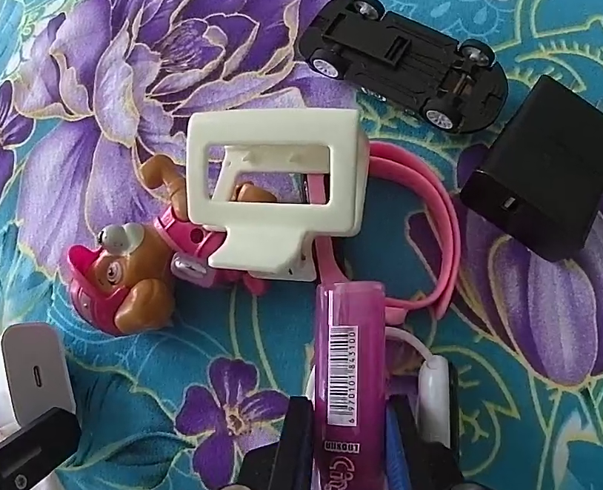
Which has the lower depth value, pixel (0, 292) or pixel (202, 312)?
pixel (202, 312)
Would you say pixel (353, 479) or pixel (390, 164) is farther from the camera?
pixel (390, 164)
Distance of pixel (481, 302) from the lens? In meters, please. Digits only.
0.147
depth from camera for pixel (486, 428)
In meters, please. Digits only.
0.135
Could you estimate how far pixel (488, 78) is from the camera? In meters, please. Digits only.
0.141
